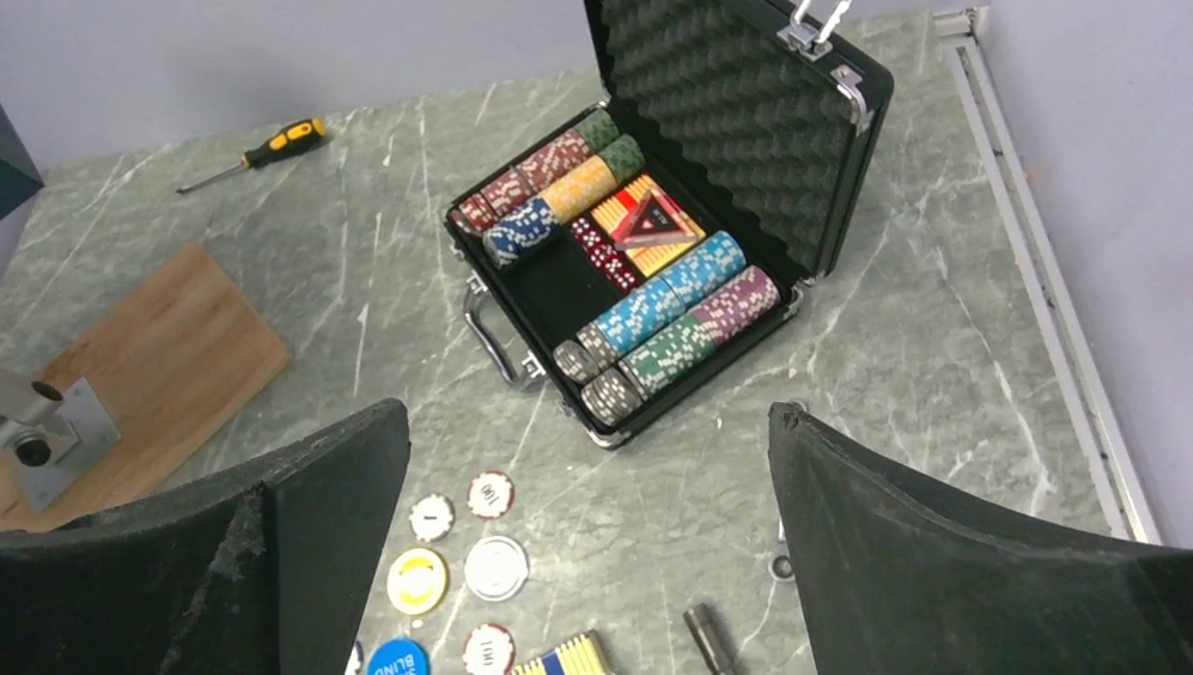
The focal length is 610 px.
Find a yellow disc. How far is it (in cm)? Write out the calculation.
Location: (415, 584)
Endpoints: (417, 549), (417, 613)
Size in pixels = 613 − 549 = 64 px
True size ≈ 5.0 cm
Distance from the camera = focal length × true size / size in pixels = 610 × 5.0 / 64 = 47.7 cm
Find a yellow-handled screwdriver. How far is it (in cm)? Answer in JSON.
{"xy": [300, 137], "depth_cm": 70.4}
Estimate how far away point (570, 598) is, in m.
0.47
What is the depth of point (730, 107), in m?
0.45
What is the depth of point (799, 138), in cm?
39.1
